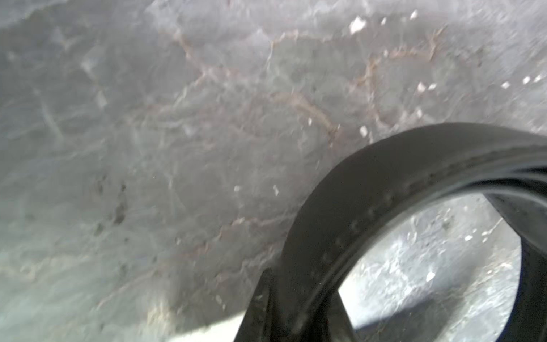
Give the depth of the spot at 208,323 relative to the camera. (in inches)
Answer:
Estimated at 3.8 in.
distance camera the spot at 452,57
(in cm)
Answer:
Estimated at 9.1 cm.
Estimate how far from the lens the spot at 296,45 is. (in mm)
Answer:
That's 83 mm.
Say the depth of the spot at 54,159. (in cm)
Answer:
Close to 8.0 cm.
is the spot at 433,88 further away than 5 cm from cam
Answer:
Yes.
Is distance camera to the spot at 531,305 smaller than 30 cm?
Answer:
Yes.
